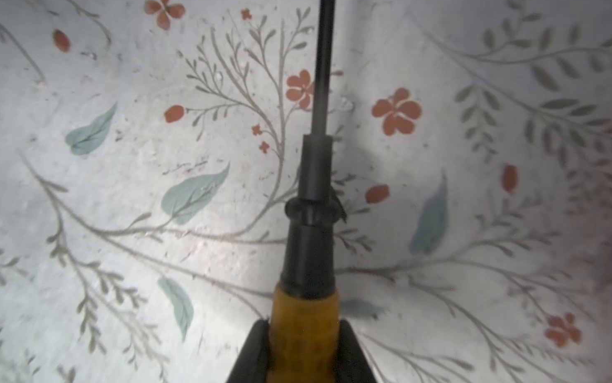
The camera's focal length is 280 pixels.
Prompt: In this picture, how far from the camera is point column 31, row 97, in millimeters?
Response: 106 millimeters.

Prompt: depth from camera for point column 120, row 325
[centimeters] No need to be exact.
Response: 12 centimeters.

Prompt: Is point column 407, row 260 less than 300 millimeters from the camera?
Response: Yes.

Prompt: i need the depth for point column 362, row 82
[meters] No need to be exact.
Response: 0.10 meters.

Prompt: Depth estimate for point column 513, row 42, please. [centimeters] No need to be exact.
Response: 10 centimeters.

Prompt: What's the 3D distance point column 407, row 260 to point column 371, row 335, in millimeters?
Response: 33 millimeters.

